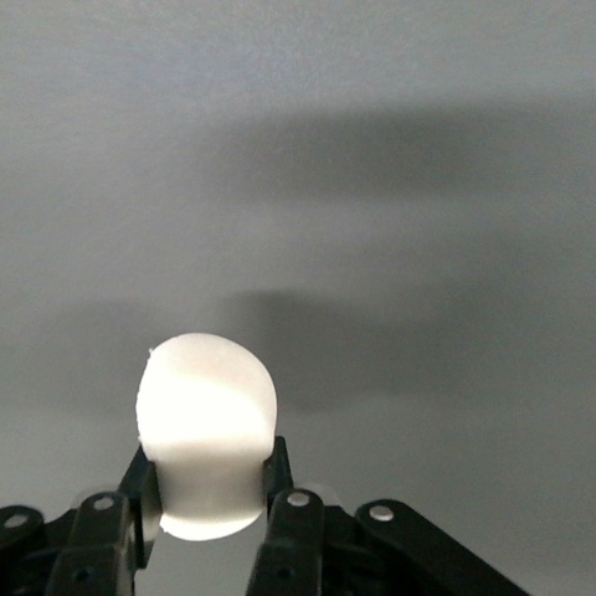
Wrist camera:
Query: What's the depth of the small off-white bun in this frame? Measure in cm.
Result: 13.8 centimetres
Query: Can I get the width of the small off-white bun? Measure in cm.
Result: 4.0 centimetres
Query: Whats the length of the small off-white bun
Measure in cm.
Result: 6.4 centimetres
